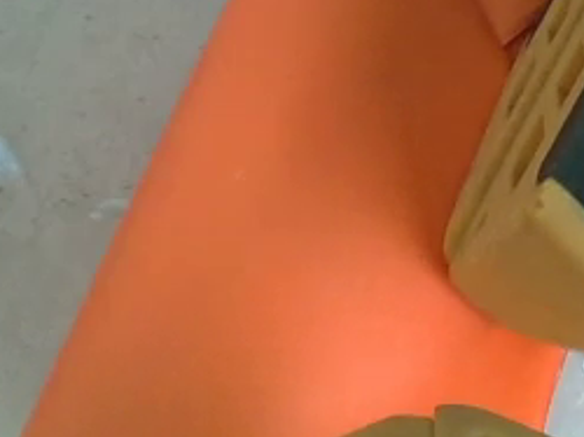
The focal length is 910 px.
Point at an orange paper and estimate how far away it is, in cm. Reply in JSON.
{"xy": [274, 309], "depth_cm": 13.1}
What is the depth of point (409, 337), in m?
0.134
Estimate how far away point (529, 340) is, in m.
0.138
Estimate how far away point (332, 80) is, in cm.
14.2
